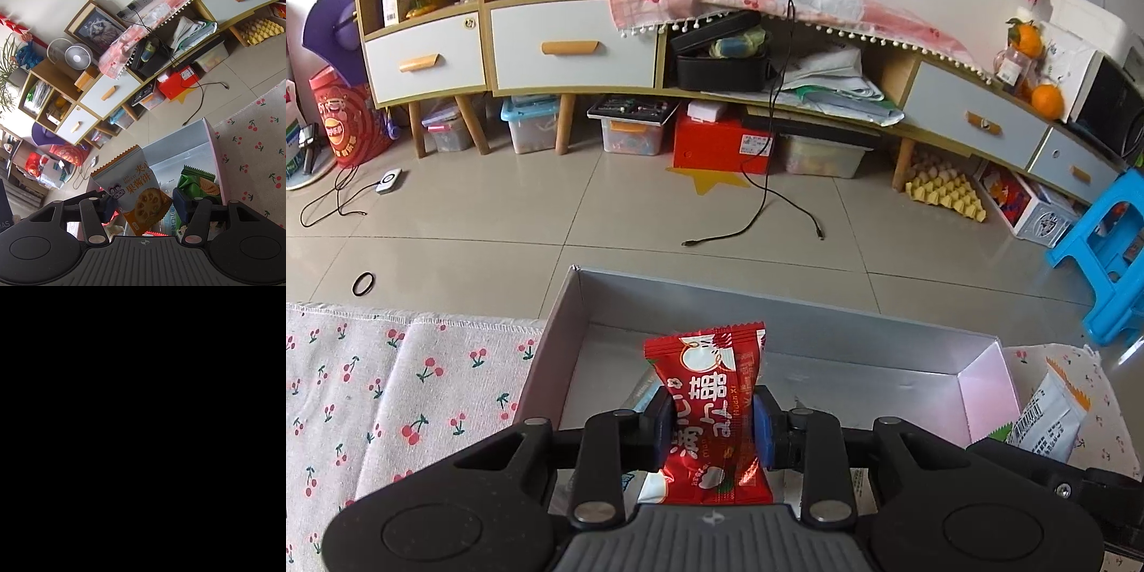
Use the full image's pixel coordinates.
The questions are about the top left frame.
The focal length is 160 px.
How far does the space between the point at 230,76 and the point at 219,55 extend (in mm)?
177

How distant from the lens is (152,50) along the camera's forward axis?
2.368 ft

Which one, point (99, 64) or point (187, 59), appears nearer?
point (187, 59)

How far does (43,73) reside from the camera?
2.754 feet

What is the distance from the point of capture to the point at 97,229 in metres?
0.062

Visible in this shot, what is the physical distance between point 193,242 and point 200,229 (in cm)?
1.0

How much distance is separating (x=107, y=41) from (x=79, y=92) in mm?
389

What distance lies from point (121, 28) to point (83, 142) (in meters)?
0.950

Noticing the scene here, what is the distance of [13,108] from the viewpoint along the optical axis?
1124 millimetres

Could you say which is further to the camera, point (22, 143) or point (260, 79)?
point (22, 143)

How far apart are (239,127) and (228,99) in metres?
0.542

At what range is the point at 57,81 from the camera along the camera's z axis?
2.982ft

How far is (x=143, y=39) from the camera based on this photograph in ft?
2.333

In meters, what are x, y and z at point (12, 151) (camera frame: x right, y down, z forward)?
(-1.570, 0.076, 1.506)

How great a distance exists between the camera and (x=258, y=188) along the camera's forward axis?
0.450 feet

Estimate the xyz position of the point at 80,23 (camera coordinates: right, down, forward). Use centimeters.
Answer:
(-39.8, -77.5, 79.3)

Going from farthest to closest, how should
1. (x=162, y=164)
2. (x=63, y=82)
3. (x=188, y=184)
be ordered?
1. (x=63, y=82)
2. (x=162, y=164)
3. (x=188, y=184)

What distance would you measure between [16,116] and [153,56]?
148.7cm

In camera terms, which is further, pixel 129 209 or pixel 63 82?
pixel 63 82

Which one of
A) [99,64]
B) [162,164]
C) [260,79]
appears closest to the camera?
[162,164]

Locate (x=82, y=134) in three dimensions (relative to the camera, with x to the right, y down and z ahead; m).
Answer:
(-0.456, -0.069, 1.182)

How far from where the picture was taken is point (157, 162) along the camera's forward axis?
0.263 metres

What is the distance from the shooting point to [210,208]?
0.257ft
